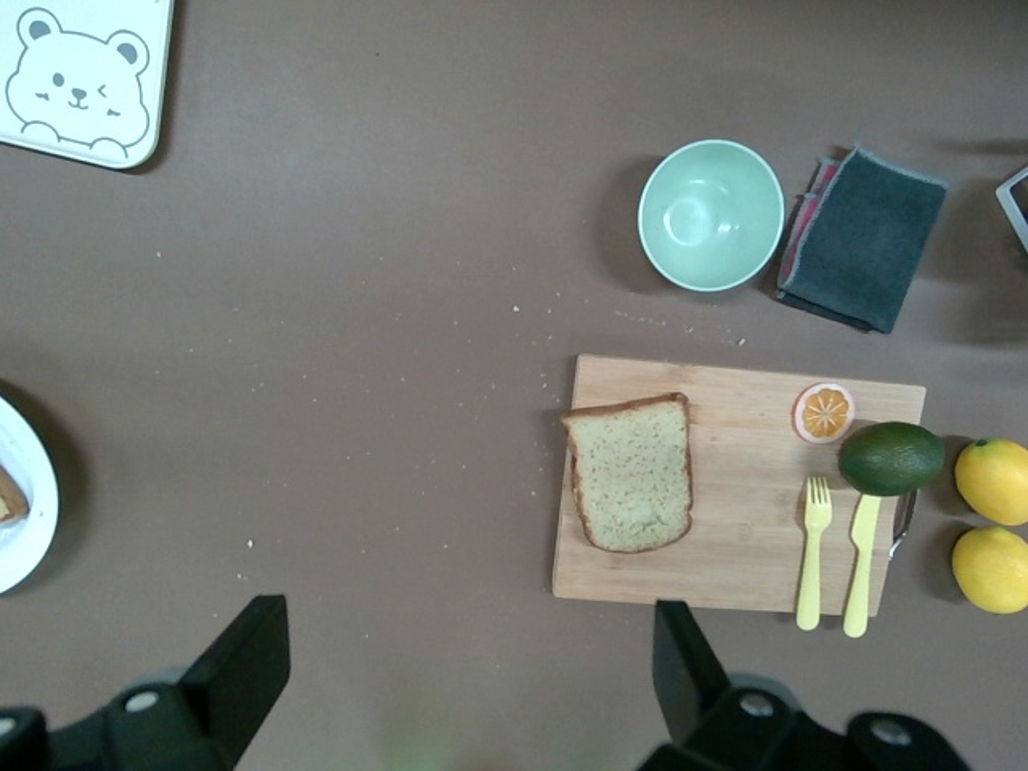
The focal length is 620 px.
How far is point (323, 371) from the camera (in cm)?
57.1
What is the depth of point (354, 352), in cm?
56.9
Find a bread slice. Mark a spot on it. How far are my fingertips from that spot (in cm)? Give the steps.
Where the fingertips would meet: at (477, 614), depth ≈ 16.4 cm
Bread slice: at (630, 445), depth ≈ 55.7 cm
Forward = object depth - fingertip depth = 55.7 - 16.4 = 39.3 cm
Right of the fingertips ≈ 11.1 cm
Down from the fingertips ≈ -0.8 cm
Distance = √(forward² + right² + down²) = √(39.3² + 11.1² + (-0.8)²) = 40.8 cm
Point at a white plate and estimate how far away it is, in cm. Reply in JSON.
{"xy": [26, 537], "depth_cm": 56.6}
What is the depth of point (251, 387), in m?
0.572
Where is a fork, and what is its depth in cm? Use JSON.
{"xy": [819, 498], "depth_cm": 58.0}
